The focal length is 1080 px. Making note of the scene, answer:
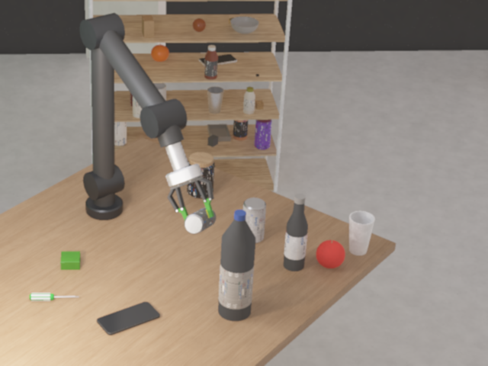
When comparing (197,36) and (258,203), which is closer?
(258,203)

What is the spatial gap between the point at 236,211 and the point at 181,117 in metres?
0.303

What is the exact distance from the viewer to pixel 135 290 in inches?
115.94

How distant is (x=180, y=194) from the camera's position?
286.6 centimetres

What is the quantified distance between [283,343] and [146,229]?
0.631 meters

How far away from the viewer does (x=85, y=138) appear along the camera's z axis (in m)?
5.232

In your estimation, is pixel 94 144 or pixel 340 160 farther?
pixel 340 160

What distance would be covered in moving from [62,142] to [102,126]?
7.040 ft

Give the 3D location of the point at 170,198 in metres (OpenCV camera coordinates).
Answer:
(-0.194, 0.041, 2.865)

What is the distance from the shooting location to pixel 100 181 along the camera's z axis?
10.417 ft

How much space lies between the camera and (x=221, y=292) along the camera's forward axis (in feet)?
9.284

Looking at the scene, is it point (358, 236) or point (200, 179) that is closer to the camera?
point (200, 179)

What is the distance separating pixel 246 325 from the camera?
9.323 feet

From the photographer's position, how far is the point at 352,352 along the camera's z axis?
395.1cm

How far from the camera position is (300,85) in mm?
5859

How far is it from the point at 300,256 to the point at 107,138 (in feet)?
2.128

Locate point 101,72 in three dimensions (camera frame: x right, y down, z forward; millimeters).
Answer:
(-394, -307, 3005)

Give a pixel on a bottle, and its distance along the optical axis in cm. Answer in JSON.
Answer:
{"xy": [296, 236], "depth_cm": 300.0}

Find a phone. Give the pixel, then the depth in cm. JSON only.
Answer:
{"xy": [128, 318], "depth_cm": 282.8}
